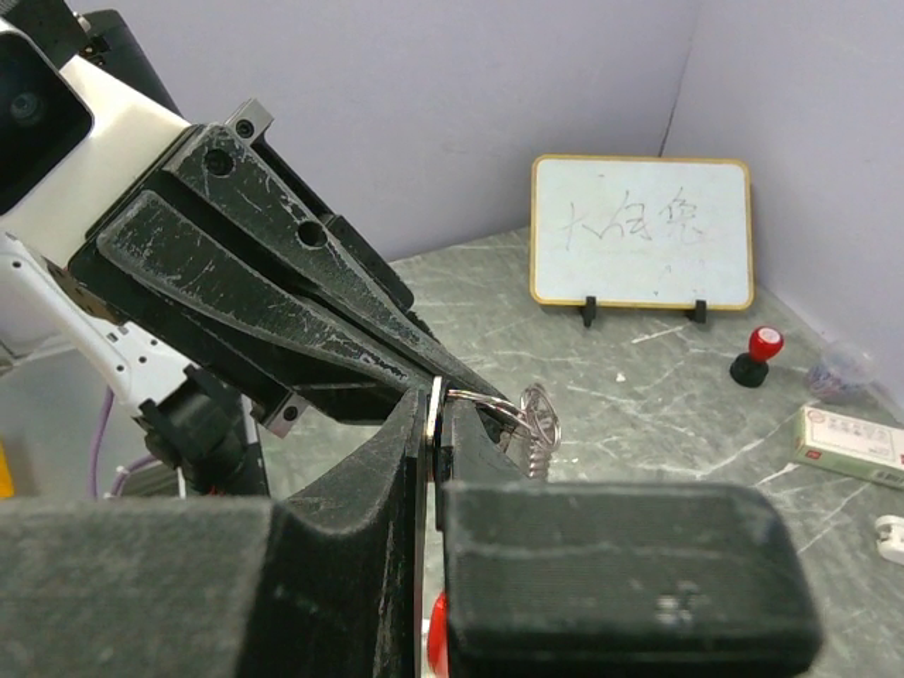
Would turning the camera left reduce the error in centring the white box @ (848, 439)?
[a] no [b] yes
Answer:
[a] no
To push the small whiteboard @ (643, 229) off the nearer of the photo's left and right edges, which side of it do I poke, right or left?
[a] left [b] right
Answer:
[a] left
